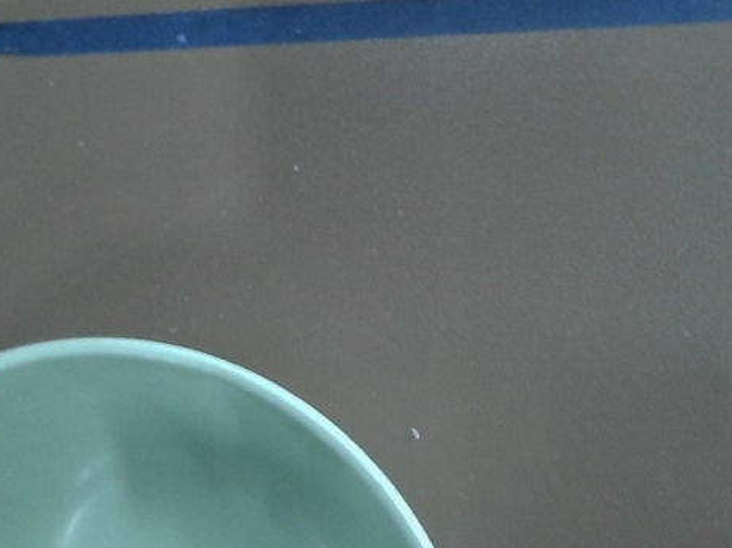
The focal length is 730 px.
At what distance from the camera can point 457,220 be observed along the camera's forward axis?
0.176m

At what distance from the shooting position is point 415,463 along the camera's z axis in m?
0.171

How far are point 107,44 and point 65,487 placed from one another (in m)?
0.113

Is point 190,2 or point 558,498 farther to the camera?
point 190,2

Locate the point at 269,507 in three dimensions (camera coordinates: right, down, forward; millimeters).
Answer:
(-23, 55, 168)

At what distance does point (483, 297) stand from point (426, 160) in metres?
0.036

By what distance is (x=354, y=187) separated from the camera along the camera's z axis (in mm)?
180

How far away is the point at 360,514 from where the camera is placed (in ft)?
0.539

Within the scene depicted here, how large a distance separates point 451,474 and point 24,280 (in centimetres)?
12.0

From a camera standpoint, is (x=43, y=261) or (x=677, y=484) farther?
(x=43, y=261)

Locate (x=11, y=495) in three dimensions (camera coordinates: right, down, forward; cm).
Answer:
(-8.2, 5.2, 16.6)

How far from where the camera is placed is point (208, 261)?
0.183m

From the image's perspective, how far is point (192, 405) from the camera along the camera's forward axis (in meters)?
0.165

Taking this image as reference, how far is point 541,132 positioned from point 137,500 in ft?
0.429

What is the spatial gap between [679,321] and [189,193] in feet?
0.401

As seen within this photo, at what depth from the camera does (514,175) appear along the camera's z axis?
0.176 metres

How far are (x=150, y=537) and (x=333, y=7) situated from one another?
5.43 inches

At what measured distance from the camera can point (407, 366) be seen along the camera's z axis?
0.174 metres

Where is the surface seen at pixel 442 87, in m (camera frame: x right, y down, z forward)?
(0.019, -0.045, 0.180)

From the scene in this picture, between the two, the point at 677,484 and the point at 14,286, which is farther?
the point at 14,286

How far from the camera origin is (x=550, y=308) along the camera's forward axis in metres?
0.172
